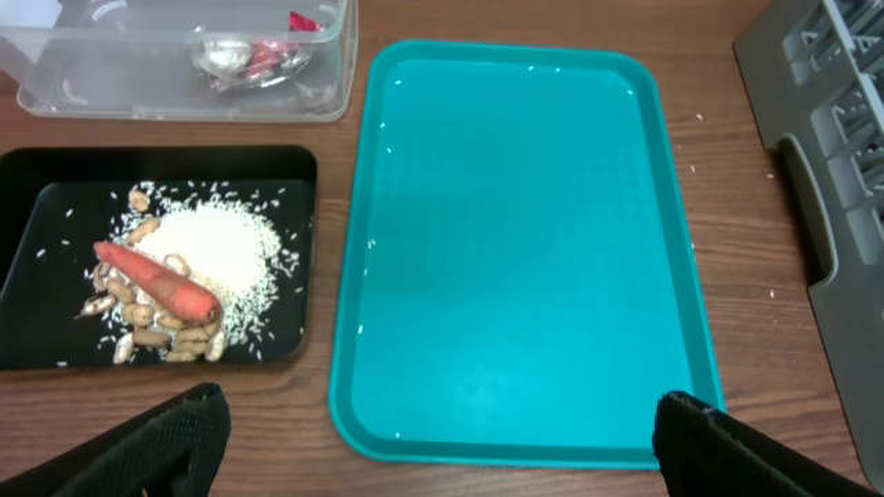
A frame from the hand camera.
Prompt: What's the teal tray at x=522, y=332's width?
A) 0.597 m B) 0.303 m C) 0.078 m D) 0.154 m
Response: B)

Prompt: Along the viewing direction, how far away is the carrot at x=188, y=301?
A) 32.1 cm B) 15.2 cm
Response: A)

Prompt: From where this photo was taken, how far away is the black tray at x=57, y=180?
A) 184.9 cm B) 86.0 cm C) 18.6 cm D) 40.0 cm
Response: D)

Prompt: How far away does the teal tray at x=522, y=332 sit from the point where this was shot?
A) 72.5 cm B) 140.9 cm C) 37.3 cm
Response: C)

